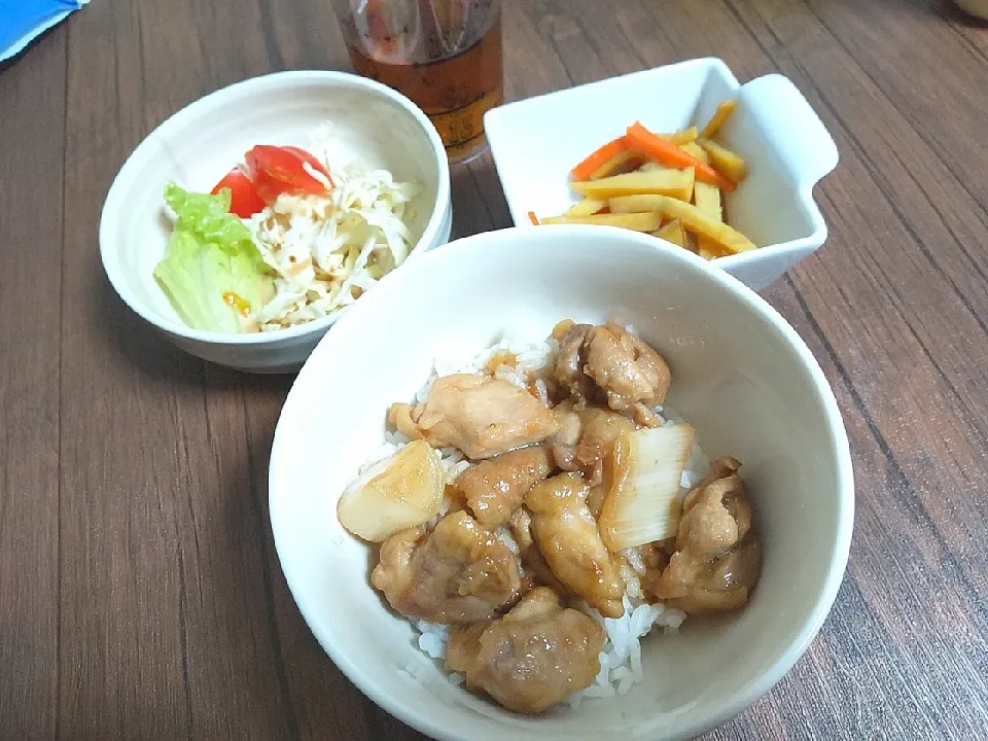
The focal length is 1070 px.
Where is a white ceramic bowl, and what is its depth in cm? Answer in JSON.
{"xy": [223, 148], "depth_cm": 38.9}
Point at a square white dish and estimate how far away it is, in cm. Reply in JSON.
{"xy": [675, 107], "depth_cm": 38.7}
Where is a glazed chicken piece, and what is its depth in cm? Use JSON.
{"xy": [477, 417], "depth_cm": 29.2}
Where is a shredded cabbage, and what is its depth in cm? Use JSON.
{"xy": [331, 239], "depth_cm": 37.2}
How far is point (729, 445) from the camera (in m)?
0.30
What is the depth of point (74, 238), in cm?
40.8
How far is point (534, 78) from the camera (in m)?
0.43
